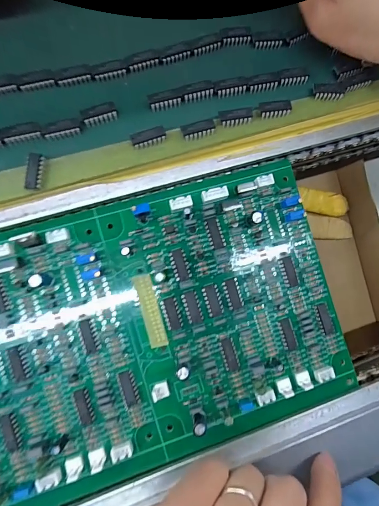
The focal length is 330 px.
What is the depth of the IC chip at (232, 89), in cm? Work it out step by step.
Endpoints: (214, 90), (247, 85)
Actual size ≈ 1.9 cm
Size in the image = √((247 − 214)² + (90 − 85)²) = 33 px
Distance = focal length × actual size ÷ size in the image = 330 × 1.9 ÷ 33 = 19.0 cm
